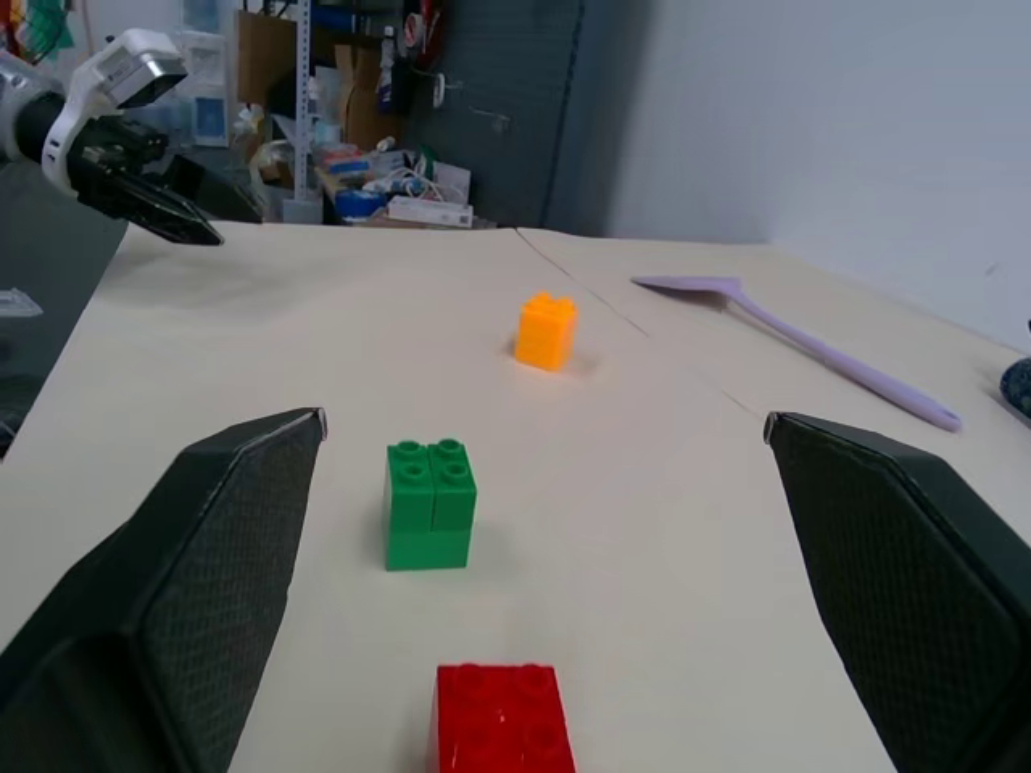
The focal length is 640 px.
Question: Which of the orange-yellow cube at pixel (550, 321) or the red cube at pixel (500, 720) would a ball rolled straight from the camera at constant speed hit first, if aimed at each in turn?
Answer: The red cube

Question: Raising the minimum range of a depth filter until one of the orange-yellow cube at pixel (550, 321) or the red cube at pixel (500, 720) is dropped, which goes first?
Answer: The red cube

